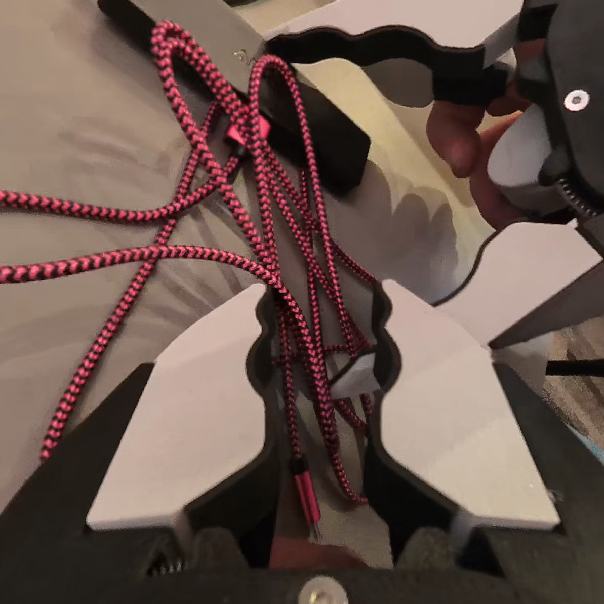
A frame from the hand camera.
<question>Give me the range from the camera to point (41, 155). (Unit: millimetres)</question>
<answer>around 125 millimetres</answer>
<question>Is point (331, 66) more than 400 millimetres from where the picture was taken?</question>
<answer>no</answer>
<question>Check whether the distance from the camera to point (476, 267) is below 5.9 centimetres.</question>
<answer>no</answer>
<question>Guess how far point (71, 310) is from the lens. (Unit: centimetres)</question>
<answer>around 12.0 centimetres</answer>
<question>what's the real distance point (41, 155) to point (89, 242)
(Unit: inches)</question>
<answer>around 1.1 inches</answer>
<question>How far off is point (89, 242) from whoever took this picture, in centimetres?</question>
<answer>around 12.7 centimetres</answer>
